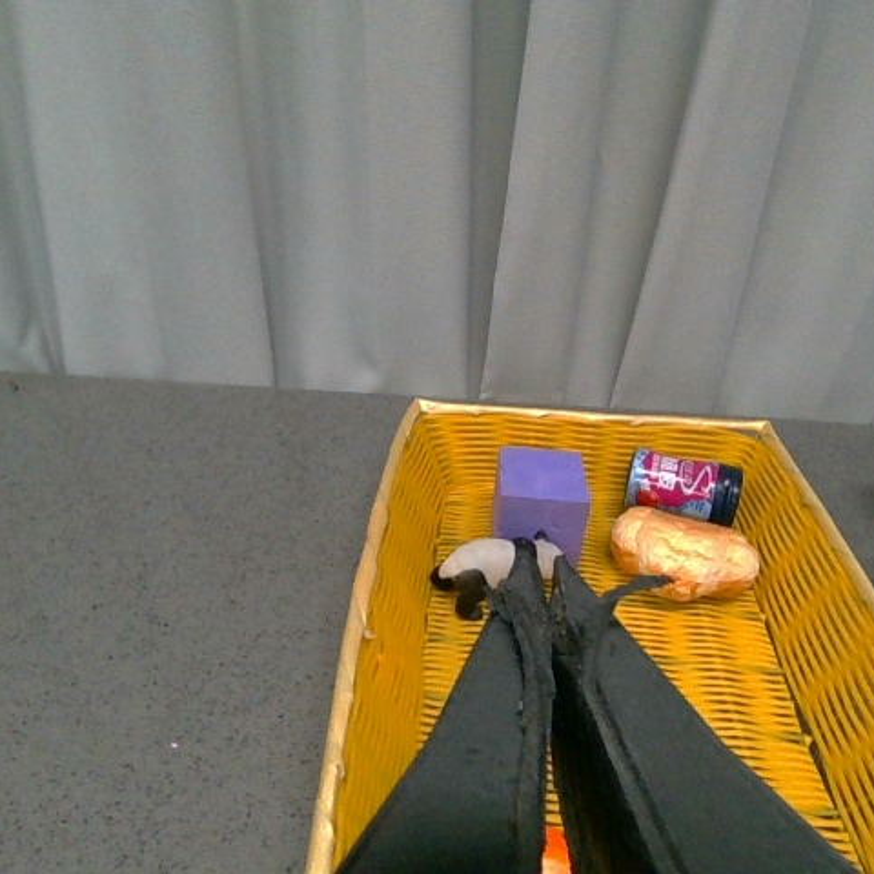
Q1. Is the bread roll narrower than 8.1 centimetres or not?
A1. Yes.

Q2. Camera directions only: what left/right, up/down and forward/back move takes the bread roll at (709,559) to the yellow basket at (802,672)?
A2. Right 4.7 centimetres, down 6.3 centimetres, back 2.5 centimetres.

